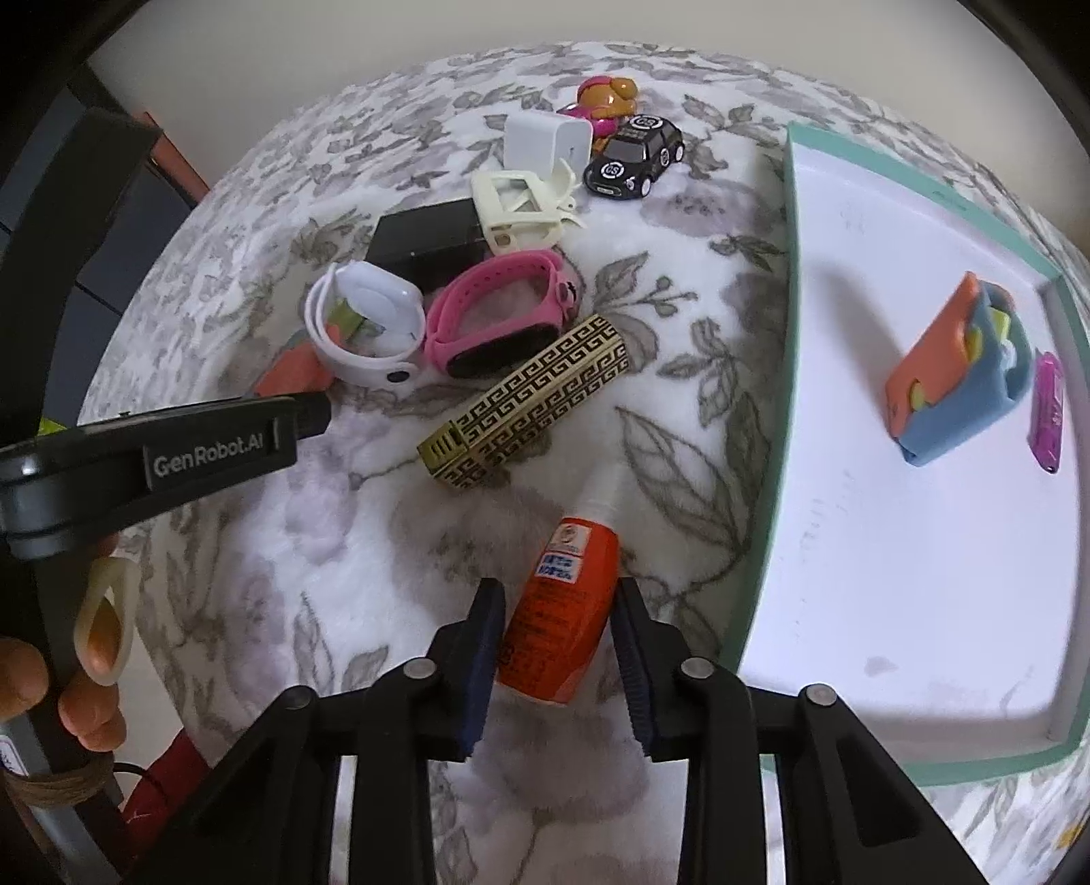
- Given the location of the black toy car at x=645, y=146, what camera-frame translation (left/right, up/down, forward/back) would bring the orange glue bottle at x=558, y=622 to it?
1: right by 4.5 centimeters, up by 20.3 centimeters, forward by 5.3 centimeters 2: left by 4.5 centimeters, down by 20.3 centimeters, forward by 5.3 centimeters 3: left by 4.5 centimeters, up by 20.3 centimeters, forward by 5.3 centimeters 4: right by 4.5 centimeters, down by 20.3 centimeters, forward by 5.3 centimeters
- 1: right by 4.5 centimeters, up by 20.3 centimeters, forward by 5.3 centimeters
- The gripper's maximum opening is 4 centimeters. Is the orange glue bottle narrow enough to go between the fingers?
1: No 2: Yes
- 2: Yes
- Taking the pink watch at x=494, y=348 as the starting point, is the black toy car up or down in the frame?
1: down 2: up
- 2: up
